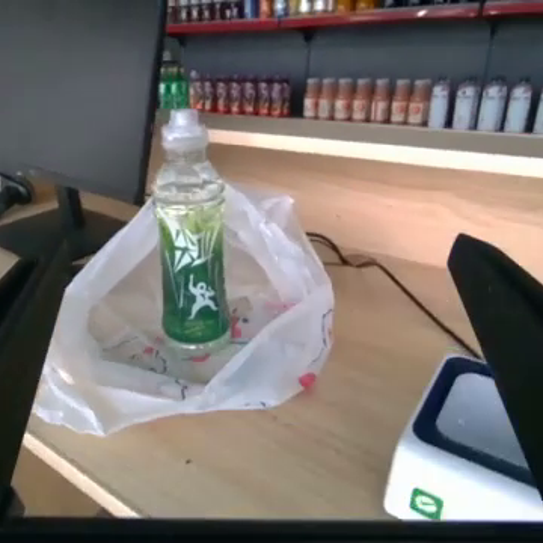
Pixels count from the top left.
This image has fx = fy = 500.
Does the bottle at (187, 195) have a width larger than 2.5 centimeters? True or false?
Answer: True
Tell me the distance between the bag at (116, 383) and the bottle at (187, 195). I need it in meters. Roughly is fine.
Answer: Approximately 0.17 meters.
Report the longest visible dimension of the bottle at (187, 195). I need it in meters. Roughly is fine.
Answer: Around 0.23 meters long.
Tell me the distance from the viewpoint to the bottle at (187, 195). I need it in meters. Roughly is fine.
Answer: 0.42 meters.
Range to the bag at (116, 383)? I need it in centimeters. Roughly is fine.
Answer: Maybe 41 centimeters.
